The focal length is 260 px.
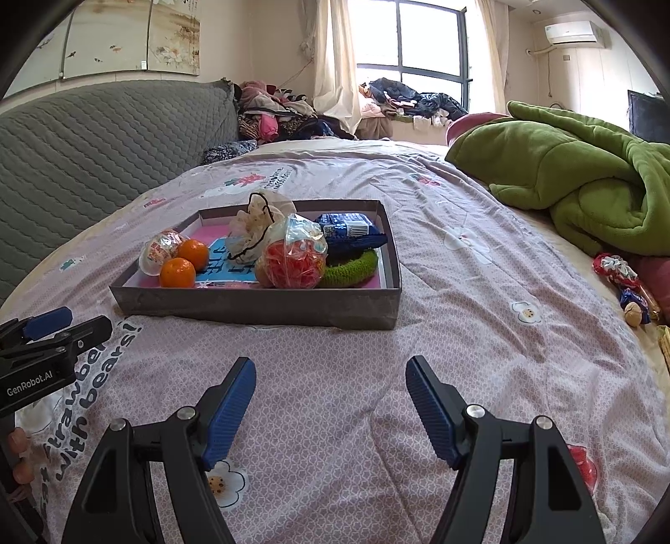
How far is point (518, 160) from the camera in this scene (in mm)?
437

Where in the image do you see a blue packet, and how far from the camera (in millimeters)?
(347, 235), 230 millimeters

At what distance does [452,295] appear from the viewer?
21.3 centimetres

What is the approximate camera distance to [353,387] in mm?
149

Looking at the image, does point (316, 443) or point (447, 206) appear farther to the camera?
point (447, 206)

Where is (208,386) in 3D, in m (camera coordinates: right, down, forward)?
(-0.081, 0.061, 0.147)

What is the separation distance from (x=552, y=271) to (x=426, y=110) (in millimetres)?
2785

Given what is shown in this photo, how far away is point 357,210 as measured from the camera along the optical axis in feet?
1.182

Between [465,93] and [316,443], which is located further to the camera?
[465,93]

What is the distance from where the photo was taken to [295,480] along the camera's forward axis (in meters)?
0.105

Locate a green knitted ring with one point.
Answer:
[351,268]

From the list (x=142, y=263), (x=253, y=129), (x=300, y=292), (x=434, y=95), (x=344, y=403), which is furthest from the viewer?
(x=434, y=95)

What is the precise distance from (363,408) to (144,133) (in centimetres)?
122.9

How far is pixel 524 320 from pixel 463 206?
1.017 feet

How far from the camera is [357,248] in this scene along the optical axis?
0.774ft

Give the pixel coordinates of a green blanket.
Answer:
[578,175]

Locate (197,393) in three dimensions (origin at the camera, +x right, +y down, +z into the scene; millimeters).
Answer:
(-87, 65, 142)

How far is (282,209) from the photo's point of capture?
0.283 metres

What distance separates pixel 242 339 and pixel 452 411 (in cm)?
15.6

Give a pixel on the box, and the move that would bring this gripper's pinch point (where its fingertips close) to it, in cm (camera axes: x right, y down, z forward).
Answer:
(260, 304), offset (-5.6, -2.8, 6.1)

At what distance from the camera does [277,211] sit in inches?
10.72
